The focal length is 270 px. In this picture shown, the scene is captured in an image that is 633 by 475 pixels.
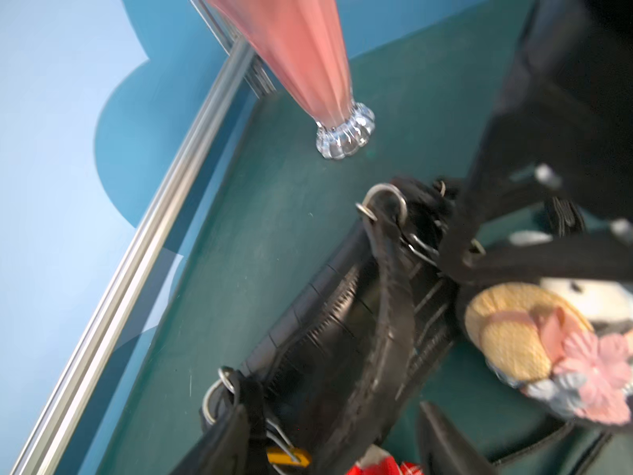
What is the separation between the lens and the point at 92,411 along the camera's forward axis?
13.75 inches

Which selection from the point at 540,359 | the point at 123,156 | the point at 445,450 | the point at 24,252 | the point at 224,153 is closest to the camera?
the point at 445,450

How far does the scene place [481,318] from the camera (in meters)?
0.137

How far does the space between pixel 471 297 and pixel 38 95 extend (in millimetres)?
471

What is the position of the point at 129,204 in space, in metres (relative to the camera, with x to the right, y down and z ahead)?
(-0.260, -0.042, 0.393)

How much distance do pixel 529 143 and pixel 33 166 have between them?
46.0cm

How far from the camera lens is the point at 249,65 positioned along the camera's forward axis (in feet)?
1.655

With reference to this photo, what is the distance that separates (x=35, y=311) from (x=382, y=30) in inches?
23.96

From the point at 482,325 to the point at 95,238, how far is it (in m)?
0.448

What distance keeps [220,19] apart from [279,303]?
1.567 feet

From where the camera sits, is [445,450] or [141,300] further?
[141,300]

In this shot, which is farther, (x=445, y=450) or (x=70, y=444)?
(x=70, y=444)

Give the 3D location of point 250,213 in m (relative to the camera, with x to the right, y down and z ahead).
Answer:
(-0.100, -0.033, 0.417)

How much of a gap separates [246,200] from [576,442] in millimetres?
435

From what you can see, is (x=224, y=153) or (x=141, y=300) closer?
(x=141, y=300)

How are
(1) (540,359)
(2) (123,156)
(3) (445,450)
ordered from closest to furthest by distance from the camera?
(3) (445,450)
(1) (540,359)
(2) (123,156)

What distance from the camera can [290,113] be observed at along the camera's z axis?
49.6 cm

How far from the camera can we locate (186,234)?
0.445 meters

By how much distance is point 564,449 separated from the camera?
0.149 meters

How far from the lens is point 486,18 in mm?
361

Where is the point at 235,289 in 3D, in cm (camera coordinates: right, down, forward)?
(-10.7, 6.6, 35.8)

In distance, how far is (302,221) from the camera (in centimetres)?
35.4

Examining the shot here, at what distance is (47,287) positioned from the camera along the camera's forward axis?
1.112 ft
